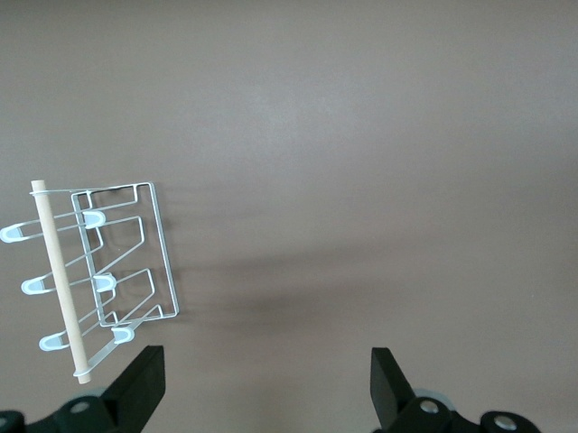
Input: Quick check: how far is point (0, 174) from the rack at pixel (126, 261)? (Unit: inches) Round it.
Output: 10 in
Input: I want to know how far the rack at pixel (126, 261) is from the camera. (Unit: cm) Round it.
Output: 58 cm
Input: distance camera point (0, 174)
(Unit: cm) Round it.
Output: 56 cm
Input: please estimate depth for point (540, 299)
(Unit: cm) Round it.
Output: 58 cm
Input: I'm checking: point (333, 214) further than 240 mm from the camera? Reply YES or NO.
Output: YES
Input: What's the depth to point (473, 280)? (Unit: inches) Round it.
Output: 23 in
